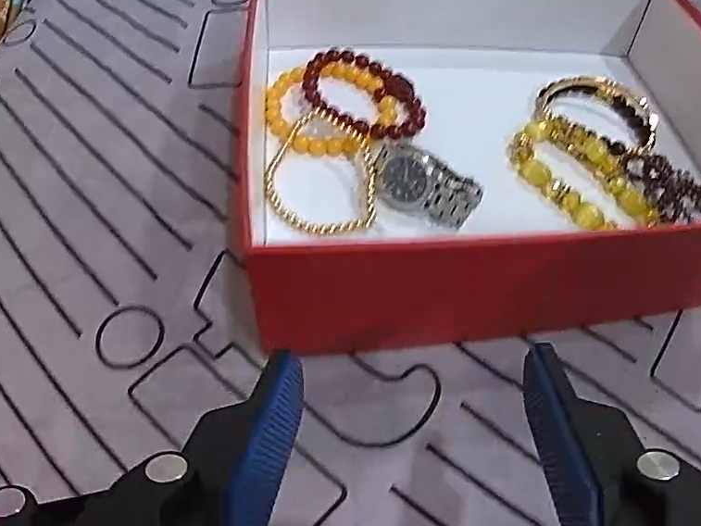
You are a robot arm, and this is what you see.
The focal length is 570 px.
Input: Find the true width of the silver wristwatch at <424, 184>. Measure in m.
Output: 0.025 m
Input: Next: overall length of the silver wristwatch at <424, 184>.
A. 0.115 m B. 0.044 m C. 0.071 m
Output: B. 0.044 m
